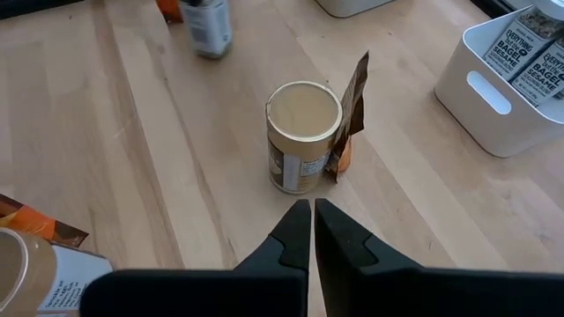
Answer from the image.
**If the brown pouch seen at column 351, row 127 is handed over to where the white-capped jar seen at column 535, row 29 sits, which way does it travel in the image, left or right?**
right

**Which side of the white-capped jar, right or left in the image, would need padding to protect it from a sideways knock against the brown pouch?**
left

